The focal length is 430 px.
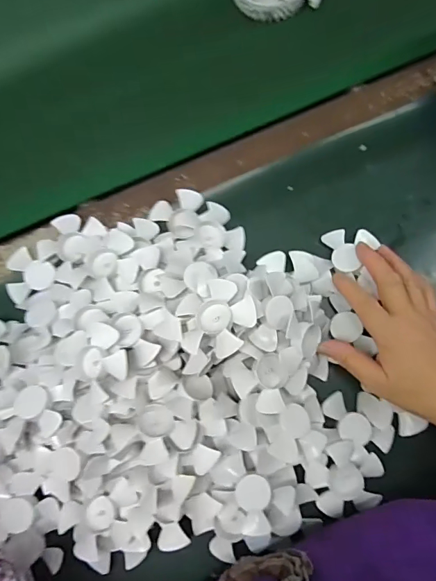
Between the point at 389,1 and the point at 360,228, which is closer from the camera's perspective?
the point at 360,228

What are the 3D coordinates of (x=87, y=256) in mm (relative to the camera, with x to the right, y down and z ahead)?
(-129, -34, 436)

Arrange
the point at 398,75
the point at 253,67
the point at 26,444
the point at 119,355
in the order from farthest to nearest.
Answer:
1. the point at 253,67
2. the point at 398,75
3. the point at 26,444
4. the point at 119,355

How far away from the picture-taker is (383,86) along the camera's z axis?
1.523ft

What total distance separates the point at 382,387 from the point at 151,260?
24.2cm

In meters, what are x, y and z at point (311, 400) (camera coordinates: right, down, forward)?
(0.089, 0.105, 0.400)

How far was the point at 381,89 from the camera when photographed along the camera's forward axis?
0.464 m

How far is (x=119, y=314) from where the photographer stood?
40.2 cm

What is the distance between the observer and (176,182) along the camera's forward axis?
46.5 cm

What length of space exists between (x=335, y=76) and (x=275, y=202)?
250 millimetres

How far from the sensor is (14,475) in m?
0.411

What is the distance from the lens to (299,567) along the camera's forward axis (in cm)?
28.0

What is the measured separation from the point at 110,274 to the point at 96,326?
5.6cm

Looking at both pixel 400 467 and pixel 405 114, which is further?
pixel 405 114

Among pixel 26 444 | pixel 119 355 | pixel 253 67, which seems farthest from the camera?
pixel 253 67

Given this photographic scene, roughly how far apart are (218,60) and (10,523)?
0.588 m

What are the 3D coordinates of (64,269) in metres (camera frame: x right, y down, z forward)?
(-0.154, -0.021, 0.445)

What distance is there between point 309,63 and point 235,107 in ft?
0.379

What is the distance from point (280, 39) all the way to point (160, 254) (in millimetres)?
360

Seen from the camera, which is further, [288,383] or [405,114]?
[405,114]

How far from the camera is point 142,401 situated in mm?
394

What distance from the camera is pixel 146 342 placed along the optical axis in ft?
1.276

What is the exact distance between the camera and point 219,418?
396 mm
